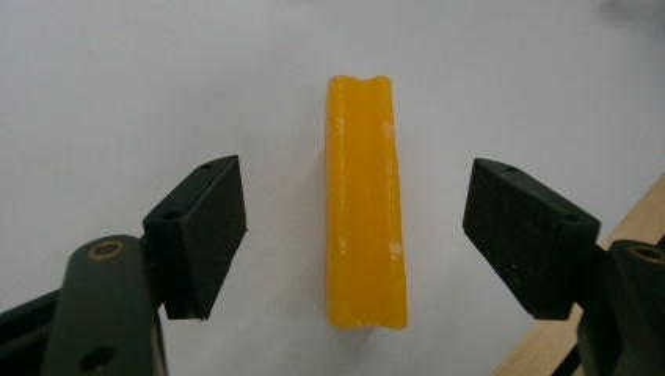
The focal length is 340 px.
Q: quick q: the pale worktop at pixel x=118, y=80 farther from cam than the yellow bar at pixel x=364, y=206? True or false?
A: true
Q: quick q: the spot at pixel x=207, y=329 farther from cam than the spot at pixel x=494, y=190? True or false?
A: true
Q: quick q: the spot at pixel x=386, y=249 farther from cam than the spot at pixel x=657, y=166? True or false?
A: false
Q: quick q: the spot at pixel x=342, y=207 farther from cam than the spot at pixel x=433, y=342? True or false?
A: false
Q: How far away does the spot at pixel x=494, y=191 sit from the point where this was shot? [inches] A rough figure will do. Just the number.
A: 4
